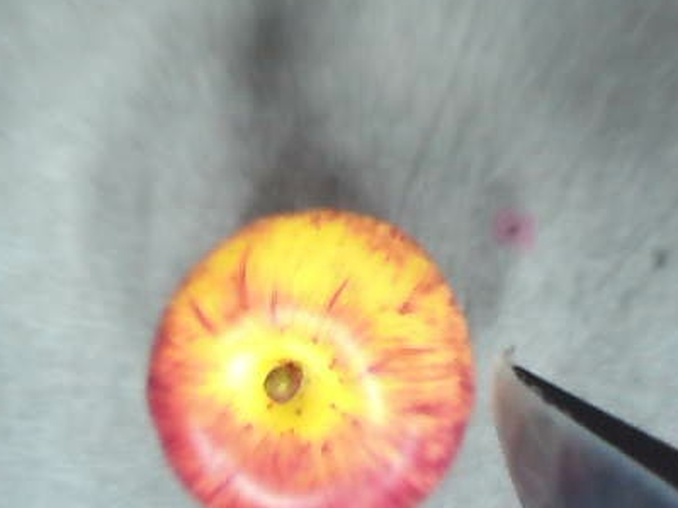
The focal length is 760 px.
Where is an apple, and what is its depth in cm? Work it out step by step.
Position in the image: (311, 384)
Edges: (148, 397), (472, 359)
Size in the image = sqrt((472 - 148)^2 + (397 - 359)^2) = 326 px
Real size: about 7.0 cm
Depth = focal length * real size / size in the image = 760 * 7.0 / 326 = 16.3 cm
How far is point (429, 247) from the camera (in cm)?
21.5
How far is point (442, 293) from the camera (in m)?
0.163
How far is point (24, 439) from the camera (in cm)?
23.7
